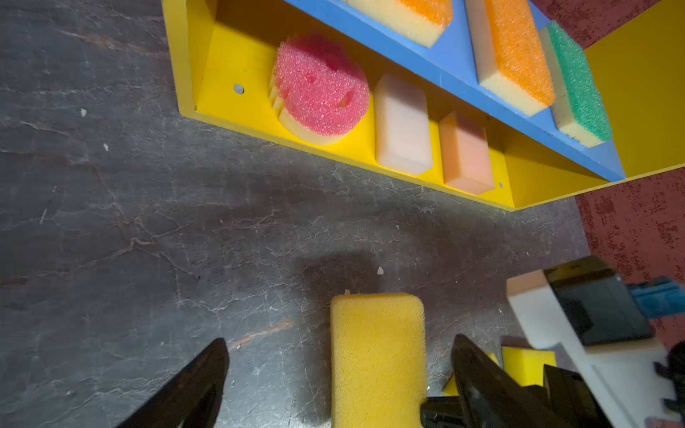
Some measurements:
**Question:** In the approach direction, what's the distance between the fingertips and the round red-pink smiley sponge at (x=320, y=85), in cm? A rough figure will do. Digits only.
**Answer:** 20

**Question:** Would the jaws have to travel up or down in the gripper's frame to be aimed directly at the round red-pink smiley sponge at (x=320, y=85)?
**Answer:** up

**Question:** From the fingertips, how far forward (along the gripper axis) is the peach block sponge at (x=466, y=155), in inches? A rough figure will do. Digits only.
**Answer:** 11

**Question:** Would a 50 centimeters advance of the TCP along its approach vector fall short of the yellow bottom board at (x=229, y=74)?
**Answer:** no

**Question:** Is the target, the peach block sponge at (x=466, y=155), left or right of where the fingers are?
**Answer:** right

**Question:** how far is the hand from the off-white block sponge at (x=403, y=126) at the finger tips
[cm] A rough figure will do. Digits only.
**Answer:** 26

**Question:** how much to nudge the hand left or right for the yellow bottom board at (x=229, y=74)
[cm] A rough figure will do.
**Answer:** 10 to the left

